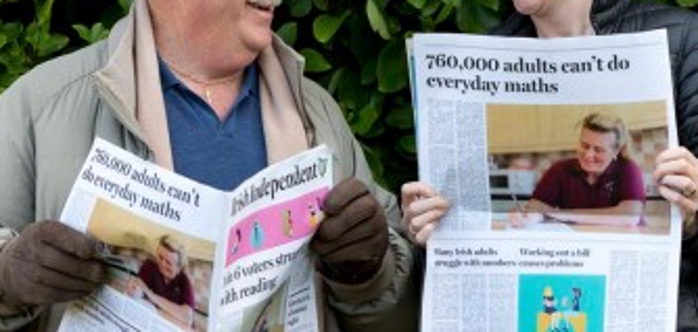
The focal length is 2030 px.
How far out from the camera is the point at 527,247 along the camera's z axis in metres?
3.09

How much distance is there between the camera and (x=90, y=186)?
286 cm

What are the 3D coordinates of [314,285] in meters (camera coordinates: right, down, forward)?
(-0.05, 0.18, 3.16)

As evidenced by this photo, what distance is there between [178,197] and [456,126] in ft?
1.52

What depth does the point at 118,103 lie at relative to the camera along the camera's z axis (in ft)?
10.1

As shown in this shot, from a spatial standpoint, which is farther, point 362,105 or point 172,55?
point 362,105

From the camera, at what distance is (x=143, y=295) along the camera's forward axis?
2.93 metres

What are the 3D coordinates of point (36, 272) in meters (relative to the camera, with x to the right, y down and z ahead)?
(-0.43, 0.15, 2.85)

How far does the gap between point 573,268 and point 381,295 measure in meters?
0.31

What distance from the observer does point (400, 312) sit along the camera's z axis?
3.27 meters

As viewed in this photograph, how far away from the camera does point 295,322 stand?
3113 millimetres

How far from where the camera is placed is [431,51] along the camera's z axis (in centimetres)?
302

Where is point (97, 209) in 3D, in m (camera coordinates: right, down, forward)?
(-0.35, 0.06, 2.86)

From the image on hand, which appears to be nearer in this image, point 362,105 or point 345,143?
point 345,143

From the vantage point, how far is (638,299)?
10.0 feet

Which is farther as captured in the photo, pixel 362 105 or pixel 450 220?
pixel 362 105

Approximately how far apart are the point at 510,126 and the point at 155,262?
570mm

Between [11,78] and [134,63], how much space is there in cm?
82

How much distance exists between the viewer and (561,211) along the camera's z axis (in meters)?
3.06

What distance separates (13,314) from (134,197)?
285 mm

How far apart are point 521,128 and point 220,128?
485mm
